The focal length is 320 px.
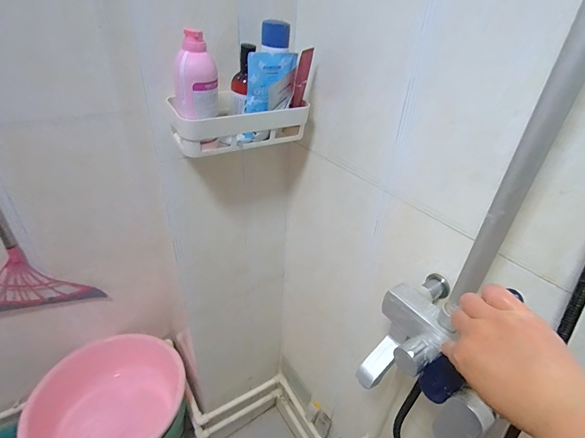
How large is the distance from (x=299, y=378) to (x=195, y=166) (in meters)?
0.866

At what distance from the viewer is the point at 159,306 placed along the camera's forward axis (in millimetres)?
1298

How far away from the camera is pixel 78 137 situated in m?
0.886

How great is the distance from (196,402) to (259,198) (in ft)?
2.735

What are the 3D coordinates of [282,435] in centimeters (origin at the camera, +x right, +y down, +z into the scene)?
(-4.4, 93.7, 138.0)

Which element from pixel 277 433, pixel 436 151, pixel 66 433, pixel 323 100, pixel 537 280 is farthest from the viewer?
pixel 277 433

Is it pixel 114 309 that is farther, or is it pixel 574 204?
pixel 114 309

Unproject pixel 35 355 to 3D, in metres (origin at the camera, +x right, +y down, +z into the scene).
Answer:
(-0.886, 0.468, 1.103)

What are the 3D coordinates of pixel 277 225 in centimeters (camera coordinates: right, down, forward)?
(-4.3, 1.8, 90.5)

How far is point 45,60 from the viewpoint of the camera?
2.952 ft

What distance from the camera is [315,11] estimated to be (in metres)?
0.628

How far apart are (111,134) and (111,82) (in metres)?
0.286

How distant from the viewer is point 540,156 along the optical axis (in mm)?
292

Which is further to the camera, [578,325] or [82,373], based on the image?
[82,373]

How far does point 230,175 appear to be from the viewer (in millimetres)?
731

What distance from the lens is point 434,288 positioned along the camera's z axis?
52.1 centimetres

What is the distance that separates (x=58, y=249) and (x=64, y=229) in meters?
0.065

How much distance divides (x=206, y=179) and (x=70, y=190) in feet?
1.584

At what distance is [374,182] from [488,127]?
0.705 ft

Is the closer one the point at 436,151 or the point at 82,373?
the point at 436,151

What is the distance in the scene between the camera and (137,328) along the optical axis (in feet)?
4.253

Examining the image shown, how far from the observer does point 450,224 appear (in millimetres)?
501

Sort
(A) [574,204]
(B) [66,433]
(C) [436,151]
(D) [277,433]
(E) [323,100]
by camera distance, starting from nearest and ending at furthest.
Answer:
(A) [574,204] < (C) [436,151] < (E) [323,100] < (B) [66,433] < (D) [277,433]
